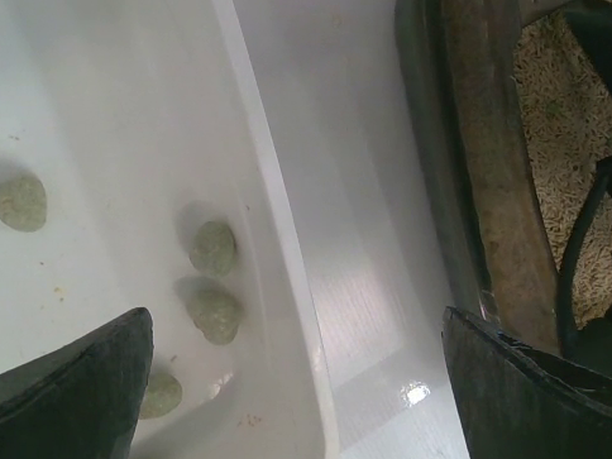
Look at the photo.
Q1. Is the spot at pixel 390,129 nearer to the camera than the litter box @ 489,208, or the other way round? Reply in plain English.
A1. The litter box @ 489,208 is closer to the camera.

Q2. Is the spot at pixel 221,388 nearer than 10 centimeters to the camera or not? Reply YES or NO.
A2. NO

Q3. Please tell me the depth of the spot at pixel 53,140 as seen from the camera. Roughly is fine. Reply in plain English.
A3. Close to 24 centimeters.

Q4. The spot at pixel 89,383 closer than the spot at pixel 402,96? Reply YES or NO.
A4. YES

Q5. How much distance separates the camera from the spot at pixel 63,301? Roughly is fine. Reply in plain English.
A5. Depth: 25 centimeters.

